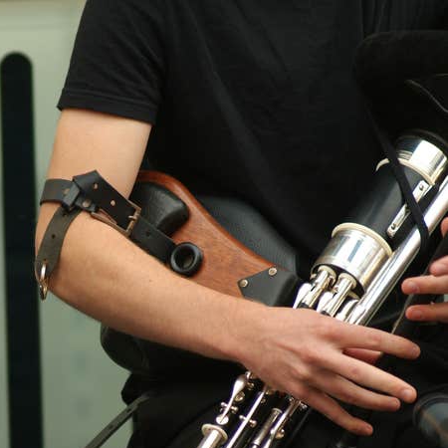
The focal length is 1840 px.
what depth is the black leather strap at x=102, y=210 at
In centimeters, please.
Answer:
The distance from the camera to the black leather strap at x=102, y=210 is 194.6 cm.
